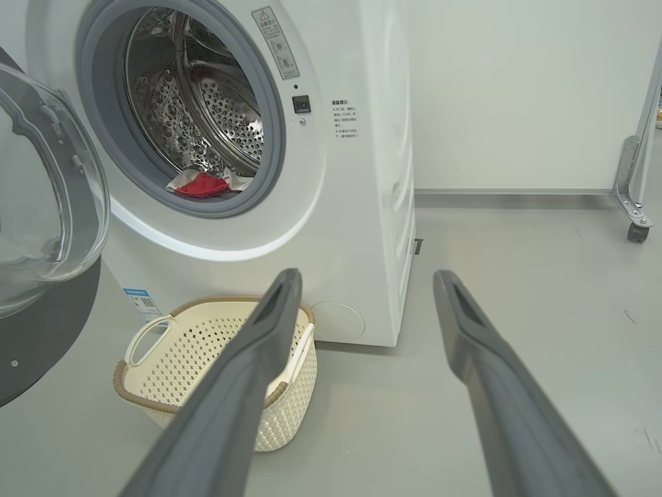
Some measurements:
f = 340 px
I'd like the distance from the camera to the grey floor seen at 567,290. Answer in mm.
711 millimetres
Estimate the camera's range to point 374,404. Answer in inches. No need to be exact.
22 inches
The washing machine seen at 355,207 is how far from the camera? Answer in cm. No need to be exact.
51 centimetres
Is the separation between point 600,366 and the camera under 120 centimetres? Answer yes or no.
yes
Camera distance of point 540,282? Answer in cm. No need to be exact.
75 centimetres
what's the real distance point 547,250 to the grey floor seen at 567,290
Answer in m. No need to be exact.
0.17 metres
